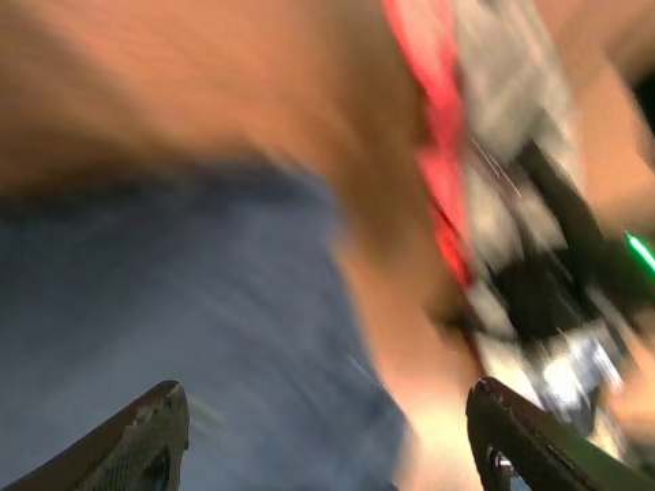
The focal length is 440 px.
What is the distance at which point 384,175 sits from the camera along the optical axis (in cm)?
40.7

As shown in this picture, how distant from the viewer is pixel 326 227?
34.6 centimetres

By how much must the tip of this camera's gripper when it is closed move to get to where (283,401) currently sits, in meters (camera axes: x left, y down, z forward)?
(0.029, 0.070, 0.199)

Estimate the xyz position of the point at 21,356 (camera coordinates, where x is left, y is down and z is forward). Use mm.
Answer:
(138, 50, 198)

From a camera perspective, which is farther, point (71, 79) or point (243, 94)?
point (243, 94)

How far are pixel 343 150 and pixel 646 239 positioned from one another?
8.93 inches

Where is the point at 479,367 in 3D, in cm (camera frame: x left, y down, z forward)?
(-16.5, 13.3, 47.9)

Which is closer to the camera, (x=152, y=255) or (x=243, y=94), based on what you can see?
(x=152, y=255)

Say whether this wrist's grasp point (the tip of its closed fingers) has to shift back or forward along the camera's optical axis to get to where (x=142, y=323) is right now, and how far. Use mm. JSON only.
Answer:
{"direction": "forward", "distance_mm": 143}

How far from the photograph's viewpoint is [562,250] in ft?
0.776

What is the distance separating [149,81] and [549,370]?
0.916 feet

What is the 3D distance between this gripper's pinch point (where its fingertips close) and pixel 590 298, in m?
0.189

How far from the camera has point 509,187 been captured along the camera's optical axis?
0.264m

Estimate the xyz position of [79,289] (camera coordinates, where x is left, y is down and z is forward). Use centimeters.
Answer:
(12.3, 2.2, 21.9)

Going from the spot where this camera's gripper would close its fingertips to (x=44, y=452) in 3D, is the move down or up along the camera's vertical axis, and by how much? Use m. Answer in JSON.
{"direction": "down", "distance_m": 0.060}

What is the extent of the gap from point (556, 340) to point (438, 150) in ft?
0.914

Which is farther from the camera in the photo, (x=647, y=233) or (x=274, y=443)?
(x=274, y=443)

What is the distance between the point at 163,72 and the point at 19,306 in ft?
0.503

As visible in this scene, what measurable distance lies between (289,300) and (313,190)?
88 mm

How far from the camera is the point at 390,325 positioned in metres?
0.384

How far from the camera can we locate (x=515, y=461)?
7.2 centimetres

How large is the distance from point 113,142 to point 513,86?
460 mm

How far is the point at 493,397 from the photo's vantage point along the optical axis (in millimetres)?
83

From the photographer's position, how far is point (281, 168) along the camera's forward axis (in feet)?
1.059

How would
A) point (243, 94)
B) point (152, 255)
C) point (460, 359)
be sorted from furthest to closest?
point (460, 359)
point (243, 94)
point (152, 255)

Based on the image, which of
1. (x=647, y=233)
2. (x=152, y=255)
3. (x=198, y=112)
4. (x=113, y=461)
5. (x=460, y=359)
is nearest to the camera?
(x=113, y=461)

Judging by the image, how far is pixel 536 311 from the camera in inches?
9.52
